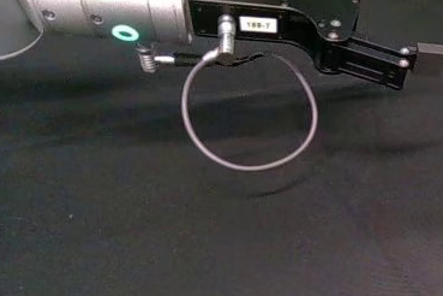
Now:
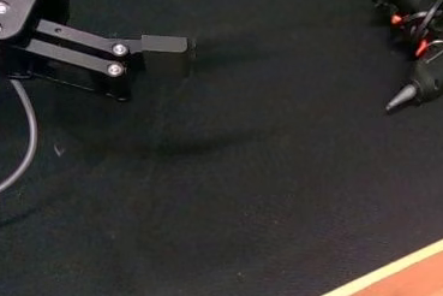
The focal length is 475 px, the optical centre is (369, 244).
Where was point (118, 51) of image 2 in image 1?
[403, 52]
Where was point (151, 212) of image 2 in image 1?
[381, 189]
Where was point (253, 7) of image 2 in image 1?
hidden
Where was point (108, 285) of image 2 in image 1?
[361, 235]
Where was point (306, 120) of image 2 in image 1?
out of view
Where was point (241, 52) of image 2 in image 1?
[420, 87]
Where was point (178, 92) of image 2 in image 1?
[379, 112]
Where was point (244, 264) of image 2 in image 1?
out of view
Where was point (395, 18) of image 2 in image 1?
out of view
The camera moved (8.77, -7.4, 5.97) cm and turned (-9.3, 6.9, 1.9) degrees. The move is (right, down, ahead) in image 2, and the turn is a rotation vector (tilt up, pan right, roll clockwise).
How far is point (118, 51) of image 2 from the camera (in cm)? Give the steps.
In image 1: (403, 52)
Lens distortion: small
Without the rotation = (403, 52) rotated by (9.3, -6.9, -1.9) degrees = (338, -45)
Disparity in x = 338 - 118 = 220 px
Pixels from centre = 338 - 369 = -31 px
Depth = (focal length × move right - pixels from centre × move ahead) / disparity = (475 × 8.77 - (-31) × 5.97) / 220 = (4165.75 - (-185.07)) / 220 = 4350.82 / 220 = 19.8 cm
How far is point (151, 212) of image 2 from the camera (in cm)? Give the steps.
In image 1: (381, 189)
Lens distortion: small
Without the rotation = (381, 189) rotated by (9.3, -6.9, -1.9) degrees = (320, 109)
Disparity in x = 320 - 151 = 169 px
Pixels from centre = 320 - 369 = -49 px
Depth = (focal length × move right - pixels from centre × move ahead) / disparity = (475 × 8.77 - (-49) × 5.97) / 169 = (4165.75 - (-292.53)) / 169 = 4458.28 / 169 = 26.4 cm
